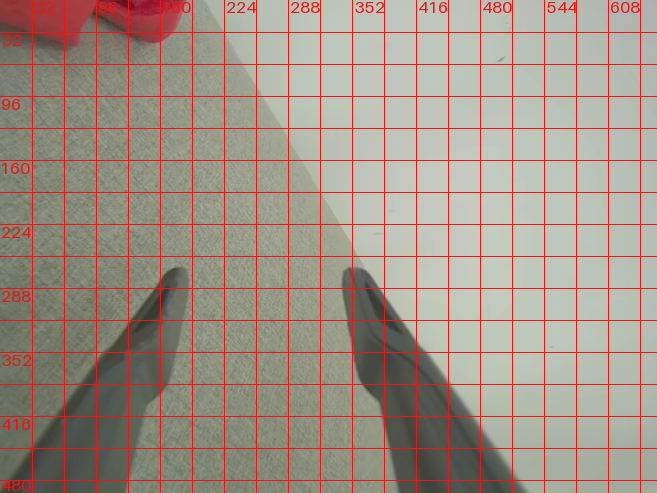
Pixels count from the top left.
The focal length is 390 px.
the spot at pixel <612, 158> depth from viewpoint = 23.1in
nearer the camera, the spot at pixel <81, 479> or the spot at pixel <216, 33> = the spot at pixel <81, 479>
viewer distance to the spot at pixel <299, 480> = 8.3in
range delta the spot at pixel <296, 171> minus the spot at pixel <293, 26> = -5.3in
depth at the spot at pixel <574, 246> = 26.6in
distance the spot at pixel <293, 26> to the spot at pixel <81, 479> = 21.6in
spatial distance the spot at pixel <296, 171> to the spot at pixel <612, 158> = 18.4in
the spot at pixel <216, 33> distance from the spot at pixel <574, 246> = 24.3in
